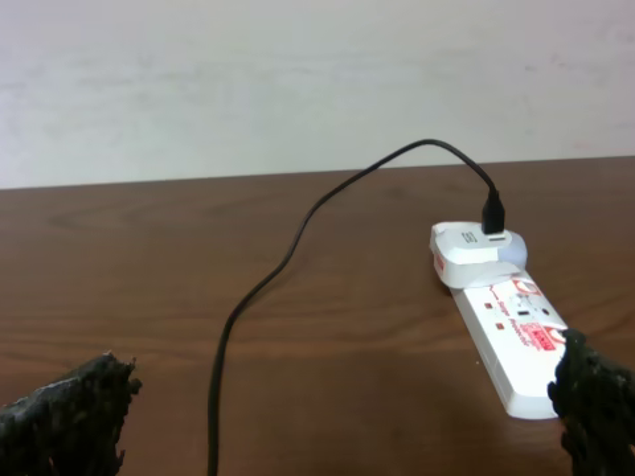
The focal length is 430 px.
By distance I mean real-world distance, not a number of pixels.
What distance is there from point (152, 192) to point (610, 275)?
1.805 ft

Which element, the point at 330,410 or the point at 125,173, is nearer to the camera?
the point at 330,410

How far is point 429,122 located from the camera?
594 millimetres

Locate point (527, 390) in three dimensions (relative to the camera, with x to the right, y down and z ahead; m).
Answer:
(0.130, 0.094, 0.260)

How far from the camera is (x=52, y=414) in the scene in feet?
0.24

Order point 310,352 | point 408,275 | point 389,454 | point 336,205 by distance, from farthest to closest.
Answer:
point 336,205 → point 408,275 → point 310,352 → point 389,454

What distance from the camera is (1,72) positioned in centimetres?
55.1

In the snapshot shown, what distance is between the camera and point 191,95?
57.0 cm

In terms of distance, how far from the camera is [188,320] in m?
0.37

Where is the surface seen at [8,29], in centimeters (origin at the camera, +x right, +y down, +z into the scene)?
(-37.5, -25.3, 52.7)

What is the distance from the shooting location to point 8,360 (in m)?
0.34

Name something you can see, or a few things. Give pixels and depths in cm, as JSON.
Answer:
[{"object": "strip", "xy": [508, 324], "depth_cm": 30.3}]

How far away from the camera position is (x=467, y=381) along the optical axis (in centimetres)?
29.2

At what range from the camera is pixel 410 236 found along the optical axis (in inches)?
17.95

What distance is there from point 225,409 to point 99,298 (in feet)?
0.63

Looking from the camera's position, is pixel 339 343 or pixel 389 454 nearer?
pixel 389 454

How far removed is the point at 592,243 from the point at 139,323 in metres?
0.44

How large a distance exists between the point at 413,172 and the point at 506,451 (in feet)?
1.36
